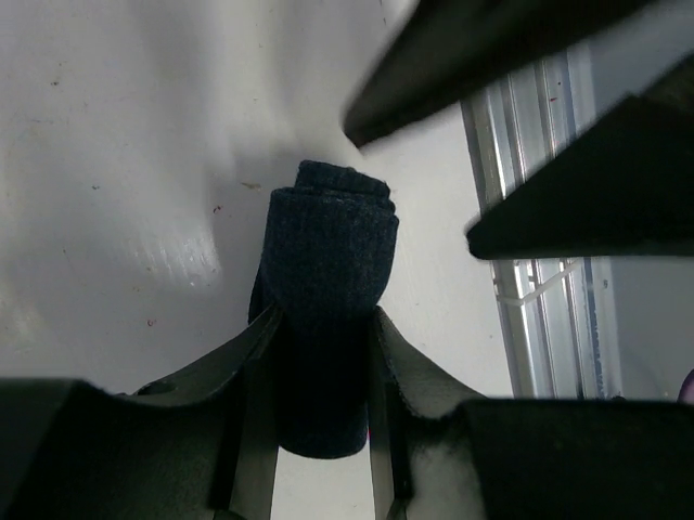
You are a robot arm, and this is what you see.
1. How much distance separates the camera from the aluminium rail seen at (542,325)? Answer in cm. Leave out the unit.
24.7
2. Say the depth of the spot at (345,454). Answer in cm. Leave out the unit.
13.4
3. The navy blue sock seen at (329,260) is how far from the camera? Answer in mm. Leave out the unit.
121
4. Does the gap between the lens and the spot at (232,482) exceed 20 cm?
Nope.
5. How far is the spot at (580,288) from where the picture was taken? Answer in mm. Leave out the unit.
261
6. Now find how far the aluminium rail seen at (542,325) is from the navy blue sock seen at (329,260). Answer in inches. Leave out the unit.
7.0
